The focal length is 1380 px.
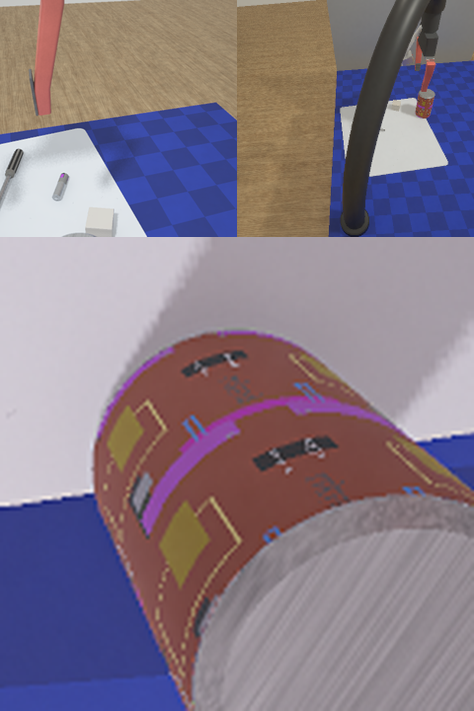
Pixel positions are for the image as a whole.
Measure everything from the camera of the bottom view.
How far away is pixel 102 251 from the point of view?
329mm

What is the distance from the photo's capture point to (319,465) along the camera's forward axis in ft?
0.824

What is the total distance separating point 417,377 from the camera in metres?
0.360

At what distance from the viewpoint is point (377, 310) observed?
0.351 metres
